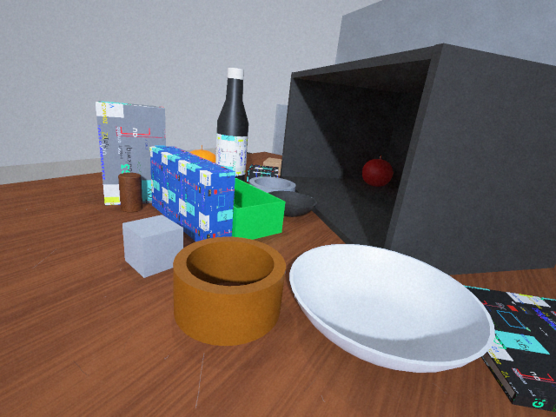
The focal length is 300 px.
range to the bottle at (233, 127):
21.5 inches.
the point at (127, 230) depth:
12.3 inches.
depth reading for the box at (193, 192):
14.8 inches.
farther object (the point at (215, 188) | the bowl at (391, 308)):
The point at (215, 188).
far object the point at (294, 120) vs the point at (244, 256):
The point at (294, 120).
